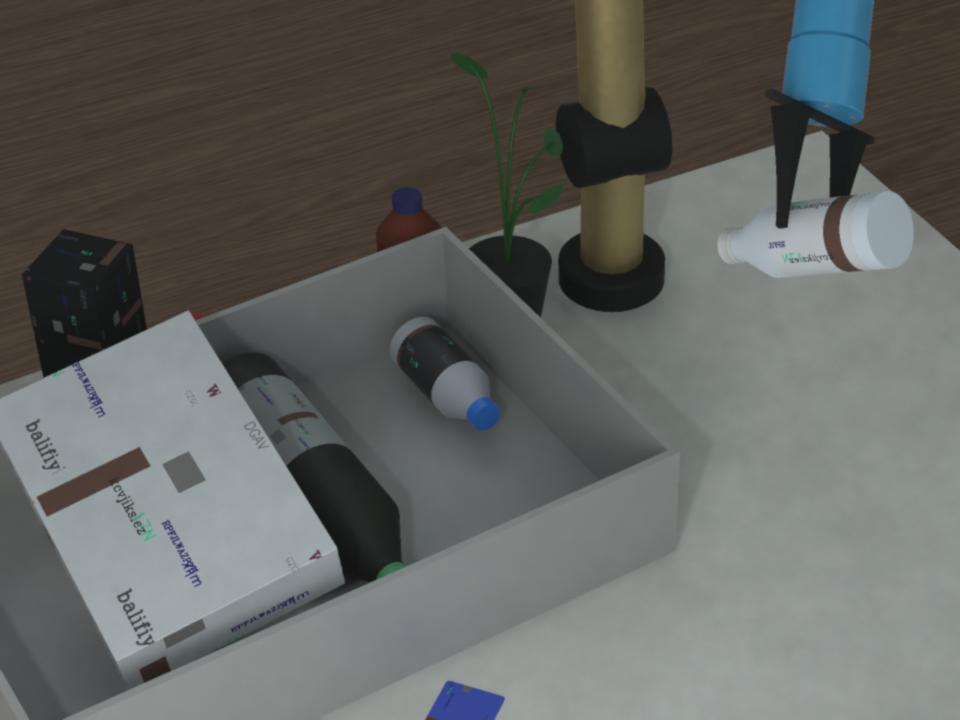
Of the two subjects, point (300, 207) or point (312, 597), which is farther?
point (300, 207)

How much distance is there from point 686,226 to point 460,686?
701mm

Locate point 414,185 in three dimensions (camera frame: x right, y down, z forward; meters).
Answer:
(-0.124, -0.331, 3.938)

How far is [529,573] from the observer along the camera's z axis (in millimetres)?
1780

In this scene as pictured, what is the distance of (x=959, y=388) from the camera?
80.42 inches

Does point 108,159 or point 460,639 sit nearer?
point 460,639

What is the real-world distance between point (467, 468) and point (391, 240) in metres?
0.26

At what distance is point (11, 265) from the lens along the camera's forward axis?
12.390 ft

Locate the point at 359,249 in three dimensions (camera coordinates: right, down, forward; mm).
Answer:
(-220, -201, 3784)

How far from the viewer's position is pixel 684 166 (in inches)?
155.96

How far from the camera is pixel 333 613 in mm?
1673

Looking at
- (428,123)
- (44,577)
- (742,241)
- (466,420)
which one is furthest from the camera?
(428,123)

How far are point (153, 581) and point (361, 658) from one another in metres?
0.18

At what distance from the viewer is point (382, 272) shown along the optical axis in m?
2.04

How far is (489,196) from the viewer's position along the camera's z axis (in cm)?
390.3

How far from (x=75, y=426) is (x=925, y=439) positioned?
0.80 meters

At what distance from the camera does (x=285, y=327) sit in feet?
6.62

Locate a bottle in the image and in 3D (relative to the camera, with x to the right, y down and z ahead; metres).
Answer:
(825, 236), at (0.268, -0.096, 1.613)
